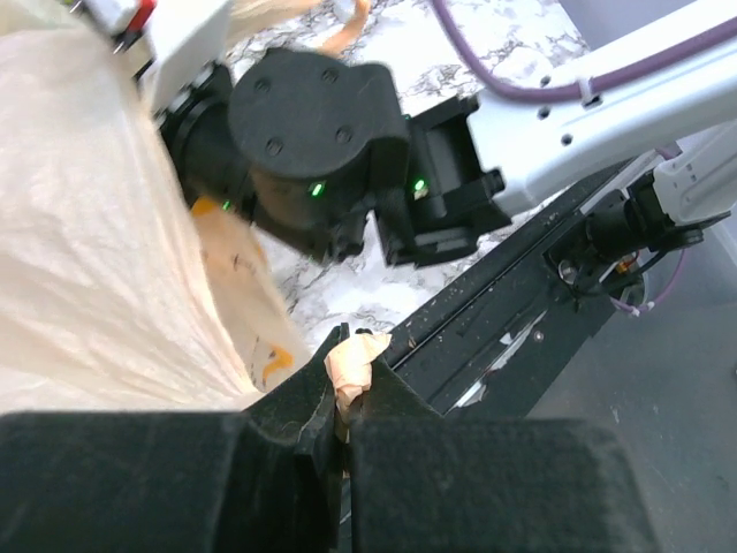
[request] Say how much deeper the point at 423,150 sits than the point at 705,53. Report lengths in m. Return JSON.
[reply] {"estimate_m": 0.056}
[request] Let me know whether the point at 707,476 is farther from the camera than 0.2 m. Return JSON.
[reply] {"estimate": true}
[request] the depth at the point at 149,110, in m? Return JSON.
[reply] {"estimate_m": 0.208}
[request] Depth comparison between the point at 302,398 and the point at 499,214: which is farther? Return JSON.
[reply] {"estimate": "point at 499,214"}
